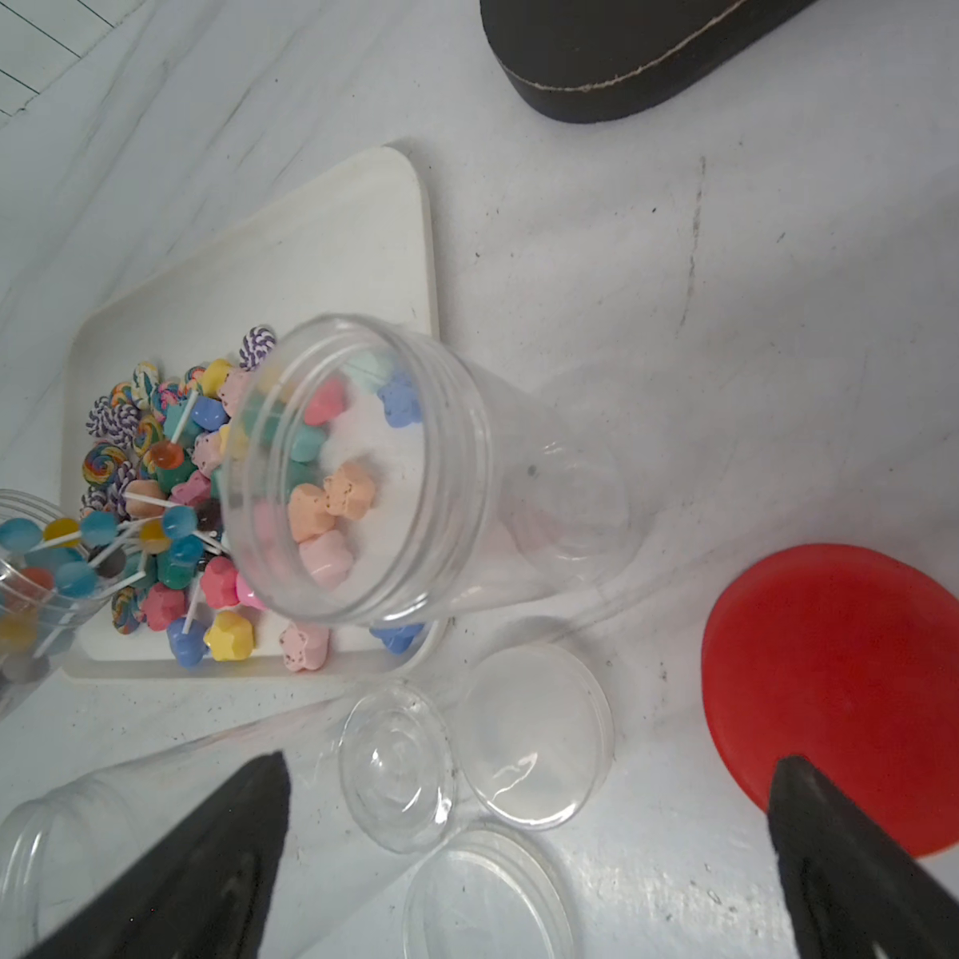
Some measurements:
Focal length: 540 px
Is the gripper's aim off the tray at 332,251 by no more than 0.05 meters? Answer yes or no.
No
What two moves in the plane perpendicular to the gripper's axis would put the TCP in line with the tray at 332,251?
0.099 meters left; 0.063 meters up
